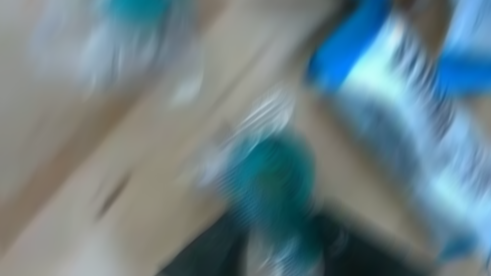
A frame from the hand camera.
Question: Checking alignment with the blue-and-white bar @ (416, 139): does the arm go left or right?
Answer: right

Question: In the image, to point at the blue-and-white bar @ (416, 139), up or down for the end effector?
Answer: up

